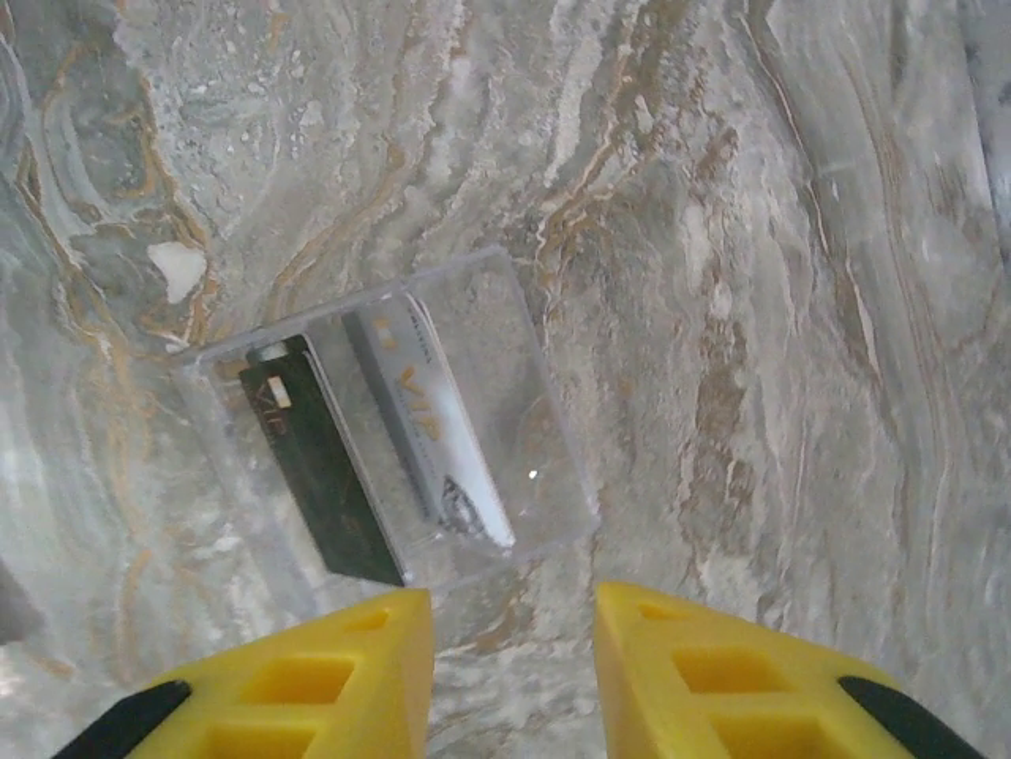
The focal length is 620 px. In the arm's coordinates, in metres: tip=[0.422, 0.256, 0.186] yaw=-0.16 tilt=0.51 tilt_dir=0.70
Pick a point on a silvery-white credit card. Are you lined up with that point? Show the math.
Silvery-white credit card: at (436, 427)
Spot straight below the gripper: (369, 447)
Offset right in the picture ≈ 0.016 m
Offset up in the picture ≈ 0.014 m
Picture right, in the arm's axes = (cos(yaw), sin(yaw)) = (cos(-0.16), sin(-0.16)) = (0.987, -0.159)
Picture up, in the arm's axes = (-sin(yaw), cos(yaw)) = (0.159, 0.987)
Move = offset right · picture right + offset up · picture up = 0.016 · (0.987, -0.159) + 0.014 · (0.159, 0.987) = (0.018, 0.011) m
Target = tip + move = (0.422, 0.256) + (0.018, 0.011) = (0.440, 0.267) m
Length of the move = √(0.018² + 0.011²) = 0.021 m
Lined up (within 0.02 m)? 0.021 ≥ 0.02, so no
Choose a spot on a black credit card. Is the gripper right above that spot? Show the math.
Black credit card: at (316, 467)
Spot straight below the gripper: (369, 447)
Offset right in the picture ≈ -0.022 m
Offset up in the picture ≈ -0.001 m
Picture right, in the arm's axes = (cos(yaw), sin(yaw)) = (cos(-0.16), sin(-0.16)) = (0.987, -0.159)
Picture up, in the arm's axes = (-sin(yaw), cos(yaw)) = (0.159, 0.987)
Move = offset right · picture right + offset up · picture up = -0.022 · (0.987, -0.159) + (-0.001) · (0.159, 0.987) = (-0.022, 0.003) m
Target = tip + move = (0.422, 0.256) + (-0.022, 0.003) = (0.400, 0.259) m
Length of the move = √((-0.022)² + 0.003²) = 0.022 m
Lined up (within 0.02 m)? 0.022 ≥ 0.02, so no
